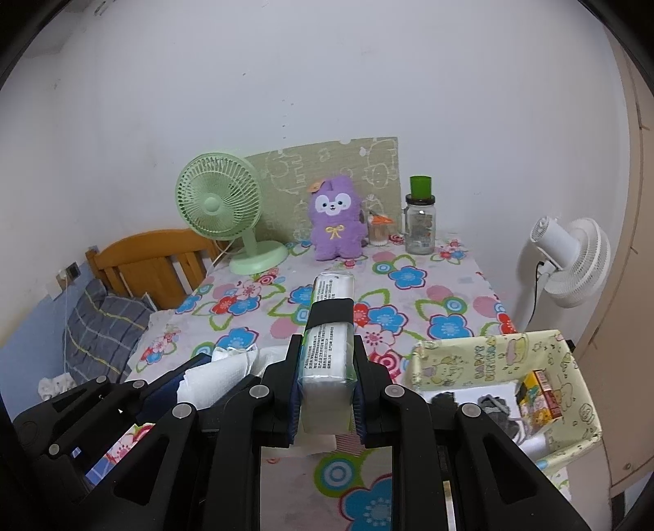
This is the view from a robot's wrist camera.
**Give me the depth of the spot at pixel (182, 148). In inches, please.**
about 24.9 inches

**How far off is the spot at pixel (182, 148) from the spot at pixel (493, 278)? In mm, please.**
about 1126 millimetres

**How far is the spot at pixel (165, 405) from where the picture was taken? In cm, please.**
about 9.6 centimetres

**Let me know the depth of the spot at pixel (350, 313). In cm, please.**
about 11.2 centimetres

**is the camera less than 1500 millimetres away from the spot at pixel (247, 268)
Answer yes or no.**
yes

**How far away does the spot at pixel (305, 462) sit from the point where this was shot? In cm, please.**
about 23.3 centimetres

